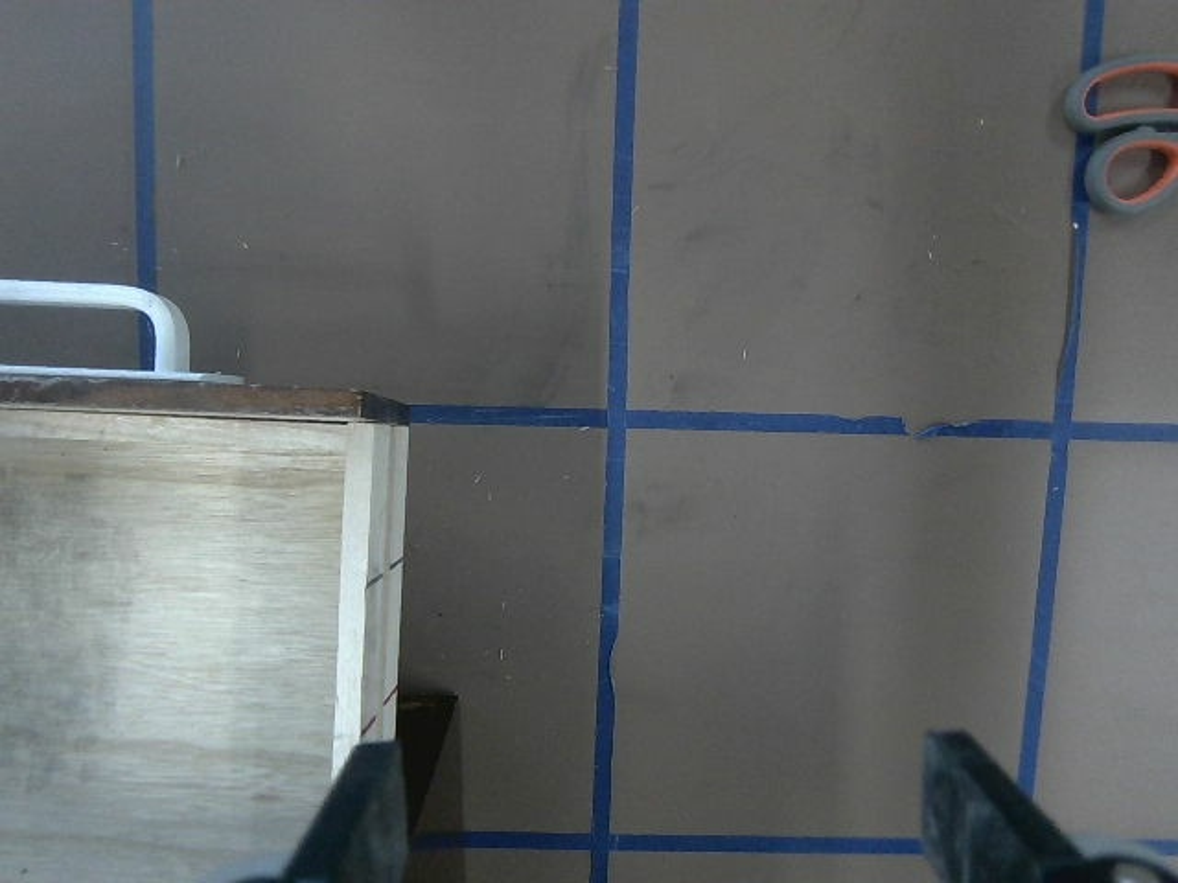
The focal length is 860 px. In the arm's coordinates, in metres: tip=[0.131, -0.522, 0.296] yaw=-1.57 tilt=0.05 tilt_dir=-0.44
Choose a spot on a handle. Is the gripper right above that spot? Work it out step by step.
Handle: pixel (19, 293)
Where the gripper would land: (607, 522)
Offset right in the image ≈ -0.211 m
Offset up in the image ≈ 0.109 m
Image right, in the arm's axes = (cos(yaw), sin(yaw)) = (cos(-1.57), sin(-1.57)) = (0.001, -1.000)
Image up, in the arm's axes = (-sin(yaw), cos(yaw)) = (1.000, 0.001)
Move = offset right * image right + offset up * image up = -0.211 * (0.001, -1.000) + 0.109 * (1.000, 0.001) = (0.109, 0.211) m
Target = tip + move = (0.131, -0.522) + (0.109, 0.211) = (0.240, -0.311) m
Length of the move = sqrt(0.109^2 + 0.211^2) = 0.237 m
Lined up (within 0.02 m)? 0.237 >= 0.02, so no
